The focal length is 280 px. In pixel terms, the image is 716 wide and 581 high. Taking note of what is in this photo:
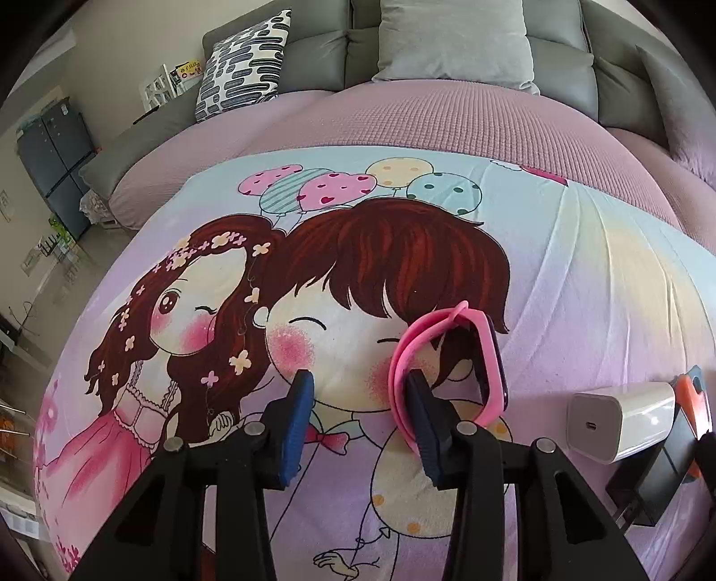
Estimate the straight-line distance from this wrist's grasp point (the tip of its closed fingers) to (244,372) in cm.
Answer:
5.8

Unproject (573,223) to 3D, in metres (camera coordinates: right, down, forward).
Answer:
(0.159, -0.062, 0.150)

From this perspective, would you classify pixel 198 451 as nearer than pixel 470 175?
Yes

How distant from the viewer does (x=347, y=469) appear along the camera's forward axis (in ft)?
0.335

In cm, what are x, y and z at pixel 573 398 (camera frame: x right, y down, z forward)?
(10.1, 4.3, 9.4)

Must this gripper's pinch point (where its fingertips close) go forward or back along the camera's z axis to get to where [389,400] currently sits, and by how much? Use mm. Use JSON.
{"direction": "back", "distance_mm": 20}

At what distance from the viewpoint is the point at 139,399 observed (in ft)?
0.425

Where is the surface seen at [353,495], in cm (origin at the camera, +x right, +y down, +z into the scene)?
(-0.1, 7.8, 9.5)

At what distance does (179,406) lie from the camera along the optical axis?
12.5cm

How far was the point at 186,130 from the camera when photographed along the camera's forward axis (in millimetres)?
709

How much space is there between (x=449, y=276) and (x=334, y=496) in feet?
0.398

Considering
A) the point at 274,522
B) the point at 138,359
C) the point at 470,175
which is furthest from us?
the point at 470,175

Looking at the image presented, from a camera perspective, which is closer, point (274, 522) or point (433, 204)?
point (274, 522)

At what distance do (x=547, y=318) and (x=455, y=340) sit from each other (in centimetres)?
5.3

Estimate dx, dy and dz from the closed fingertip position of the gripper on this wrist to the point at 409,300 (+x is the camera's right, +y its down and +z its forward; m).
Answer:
(0.027, -0.039, 0.006)

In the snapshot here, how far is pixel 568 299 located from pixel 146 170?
95.8cm

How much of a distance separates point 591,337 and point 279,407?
0.153 meters

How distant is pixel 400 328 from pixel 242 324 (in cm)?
8.7

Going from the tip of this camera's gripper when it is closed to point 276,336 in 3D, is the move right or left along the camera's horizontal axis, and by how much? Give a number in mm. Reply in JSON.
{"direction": "left", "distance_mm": 41}

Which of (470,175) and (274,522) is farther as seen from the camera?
(470,175)

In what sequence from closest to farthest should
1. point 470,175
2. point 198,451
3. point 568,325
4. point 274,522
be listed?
point 198,451, point 274,522, point 568,325, point 470,175

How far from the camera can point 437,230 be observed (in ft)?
0.525

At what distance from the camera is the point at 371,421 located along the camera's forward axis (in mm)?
112

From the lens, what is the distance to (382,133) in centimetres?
29.5

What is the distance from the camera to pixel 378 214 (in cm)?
17.6

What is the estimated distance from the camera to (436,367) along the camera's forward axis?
11.8cm

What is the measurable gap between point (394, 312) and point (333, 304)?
0.103ft
